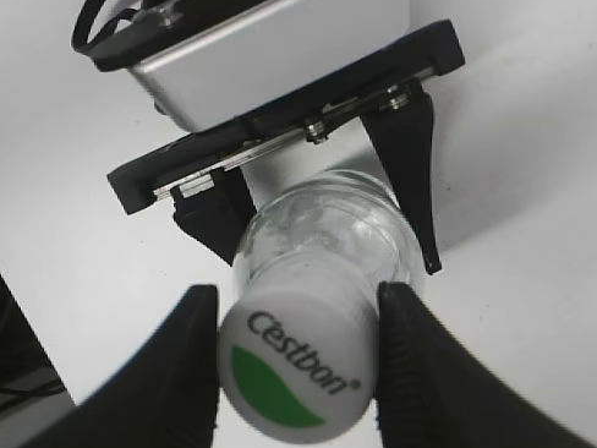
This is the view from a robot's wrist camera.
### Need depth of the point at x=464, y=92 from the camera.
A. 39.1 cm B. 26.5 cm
B

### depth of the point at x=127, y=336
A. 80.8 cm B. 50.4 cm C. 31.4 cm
C

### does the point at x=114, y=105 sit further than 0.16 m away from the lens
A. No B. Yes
B

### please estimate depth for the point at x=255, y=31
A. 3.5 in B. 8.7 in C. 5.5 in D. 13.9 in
C

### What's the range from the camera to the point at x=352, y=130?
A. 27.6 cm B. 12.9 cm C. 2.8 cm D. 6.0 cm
A

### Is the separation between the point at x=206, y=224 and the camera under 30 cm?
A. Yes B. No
A

